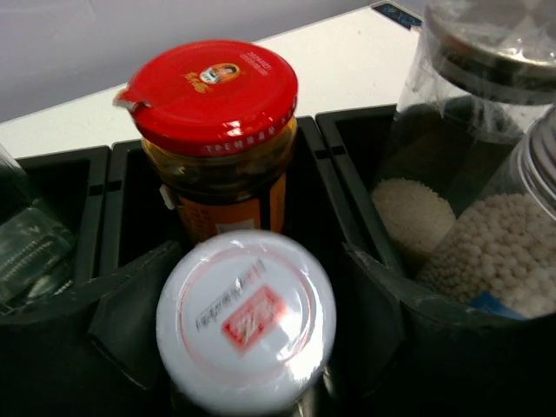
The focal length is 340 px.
the black tray seen at (332, 175) left-right relation to gripper:
Right
finger-to-grain jar seen at (417, 203) gap:
0.083 meters
distance, fingertips to the white-capped jar seen at (246, 317):
0.057 meters
lateral correction for the red-lidded jar seen at (212, 96):
Left
fingertips to the red-lidded jar seen at (212, 96) along approach axis:
0.025 meters
the black tray seen at (332, 175) ahead of fingertips along the tool axis:
0.043 meters
the bead jar seen at (507, 247) side relative to gripper (left/right):
Right
